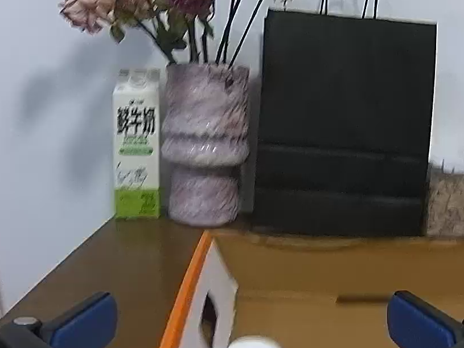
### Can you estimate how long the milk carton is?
23.3 cm

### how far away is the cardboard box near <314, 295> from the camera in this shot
42.6 cm

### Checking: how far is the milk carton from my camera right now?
62.7 cm

